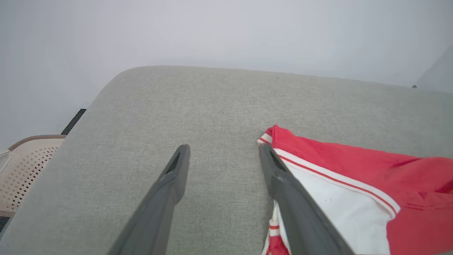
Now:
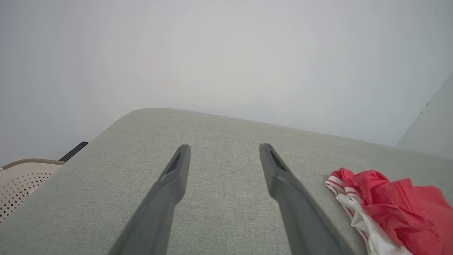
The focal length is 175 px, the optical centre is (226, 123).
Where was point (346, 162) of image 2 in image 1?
[360, 114]
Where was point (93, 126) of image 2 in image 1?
[88, 90]
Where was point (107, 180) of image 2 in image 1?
[103, 162]
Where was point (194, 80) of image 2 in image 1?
[183, 26]
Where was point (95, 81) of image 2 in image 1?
[73, 41]
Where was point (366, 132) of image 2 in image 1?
[383, 71]
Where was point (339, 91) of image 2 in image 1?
[358, 23]
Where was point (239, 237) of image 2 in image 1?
[243, 211]
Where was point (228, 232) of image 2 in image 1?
[232, 206]
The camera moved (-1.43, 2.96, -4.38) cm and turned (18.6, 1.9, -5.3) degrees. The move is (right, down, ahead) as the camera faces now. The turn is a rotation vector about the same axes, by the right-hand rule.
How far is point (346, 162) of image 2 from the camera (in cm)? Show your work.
Match in image 1: (360, 114)
Lens distortion: small
Without the rotation = (360, 114) rotated by (-18.6, -1.9, 5.3) degrees = (355, 184)
Shift in y = 184 - 162 = 22 px
Pixels from centre = 184 - 123 = 61 px
Depth = (focal length * move down - pixels from centre * move ahead) / shift = (175 * 2.96 - 61 * (-4.38)) / 22 = (518 - (-267.18)) / 22 = 785.18 / 22 = 35.7 cm
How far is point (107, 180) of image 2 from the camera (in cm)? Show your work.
Match in image 1: (103, 162)
Lens distortion: small
Without the rotation = (103, 162) rotated by (-18.6, -1.9, 5.3) degrees = (71, 216)
Shift in x = 71 - 107 = -36 px
Pixels from centre = 71 - 226 = -155 px
Depth = (focal length * move right - pixels from centre * move ahead) / shift = (175 * (-1.43) - (-155) * (-4.38)) / (-36) = (-250.25 - 678.9) / (-36) = -929.15 / (-36) = 25.8 cm
